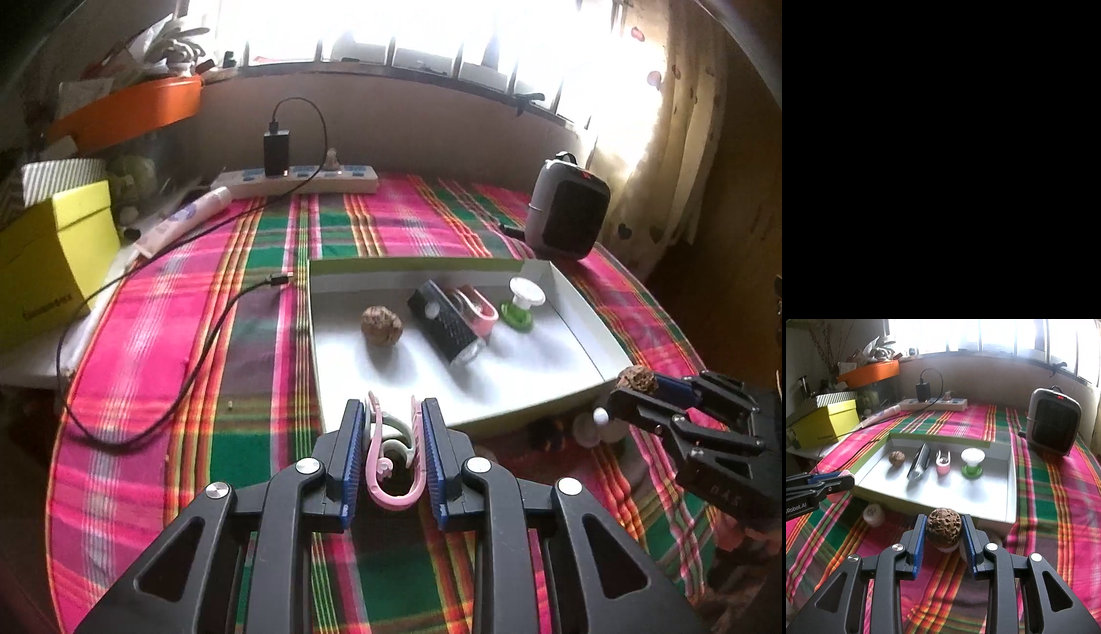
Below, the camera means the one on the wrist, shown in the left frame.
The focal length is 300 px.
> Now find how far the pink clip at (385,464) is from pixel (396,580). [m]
0.074 meters.
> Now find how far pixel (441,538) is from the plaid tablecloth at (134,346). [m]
0.257 meters.
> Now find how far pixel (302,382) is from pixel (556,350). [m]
0.212 meters.
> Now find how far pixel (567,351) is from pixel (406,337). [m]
0.150 meters.
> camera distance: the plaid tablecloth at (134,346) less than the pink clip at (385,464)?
No.
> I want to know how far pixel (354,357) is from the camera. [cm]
20.4 centimeters.
